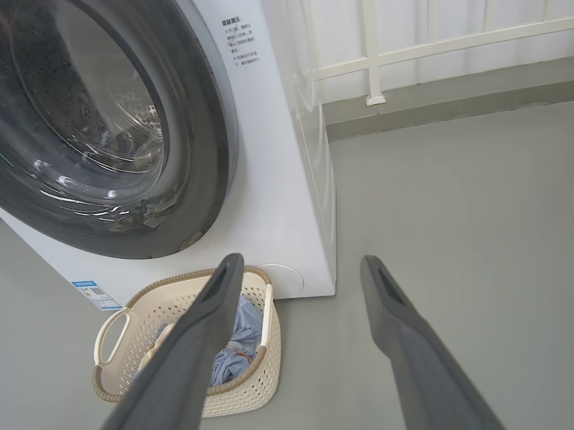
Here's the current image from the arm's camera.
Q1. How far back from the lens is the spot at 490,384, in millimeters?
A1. Around 412 millimeters.

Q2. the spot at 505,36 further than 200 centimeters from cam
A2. No.

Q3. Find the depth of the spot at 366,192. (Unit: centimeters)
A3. Around 84.8 centimeters.

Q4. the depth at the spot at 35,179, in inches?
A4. Around 18.6 inches.

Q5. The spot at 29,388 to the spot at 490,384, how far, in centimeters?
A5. Around 85.2 centimeters.

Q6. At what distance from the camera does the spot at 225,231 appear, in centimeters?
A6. Around 50.1 centimeters.

